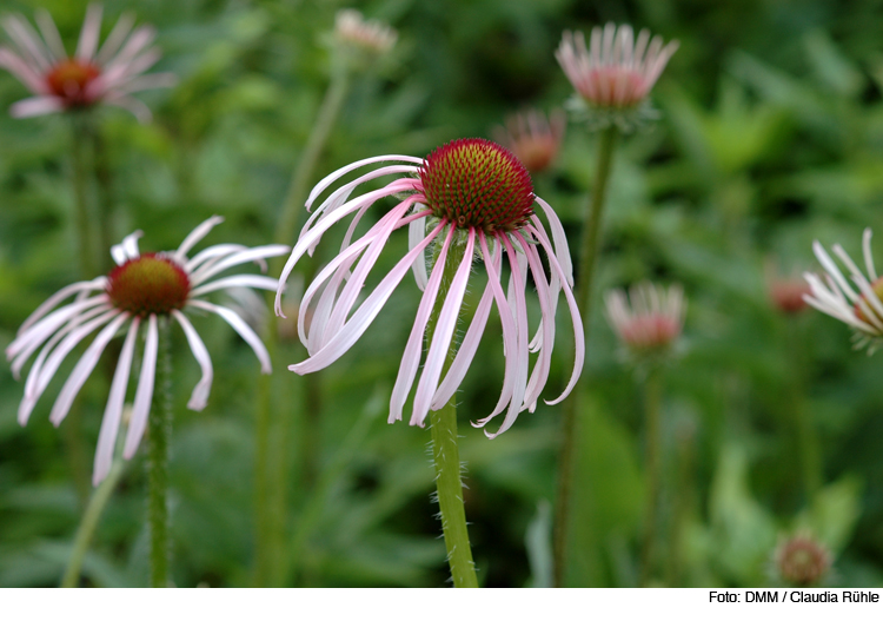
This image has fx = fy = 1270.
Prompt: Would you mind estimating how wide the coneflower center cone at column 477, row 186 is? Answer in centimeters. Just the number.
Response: 3.0

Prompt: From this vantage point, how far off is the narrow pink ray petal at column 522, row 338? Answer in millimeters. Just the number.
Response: 292

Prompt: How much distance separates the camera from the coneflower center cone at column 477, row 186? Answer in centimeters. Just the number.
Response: 31.3

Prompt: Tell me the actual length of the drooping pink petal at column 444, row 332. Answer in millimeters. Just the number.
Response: 46

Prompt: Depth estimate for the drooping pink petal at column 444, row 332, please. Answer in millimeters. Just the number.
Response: 288

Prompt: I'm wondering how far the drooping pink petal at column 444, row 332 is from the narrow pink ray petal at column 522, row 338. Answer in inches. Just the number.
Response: 0.7

